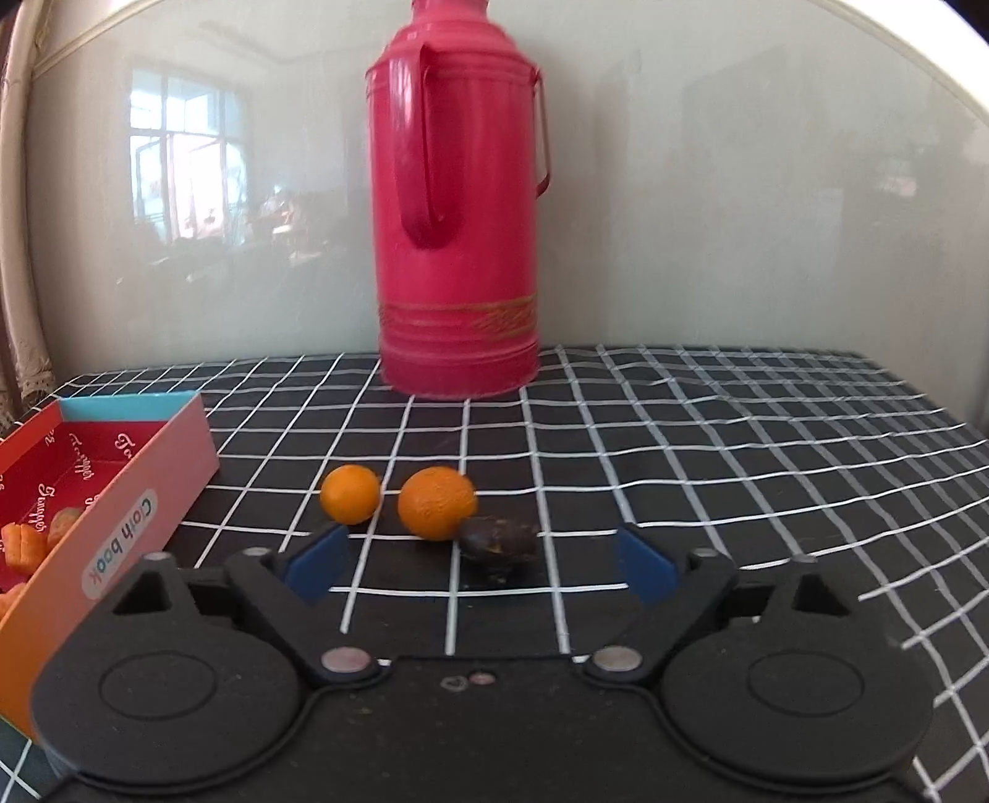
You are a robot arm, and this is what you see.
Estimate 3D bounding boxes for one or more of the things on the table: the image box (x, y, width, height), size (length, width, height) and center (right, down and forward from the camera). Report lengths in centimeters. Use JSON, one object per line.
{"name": "dark brown fruit", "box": [457, 517, 81, 64], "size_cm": [3.4, 1.5, 2.7], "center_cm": [0.1, 6.7, 19.5]}

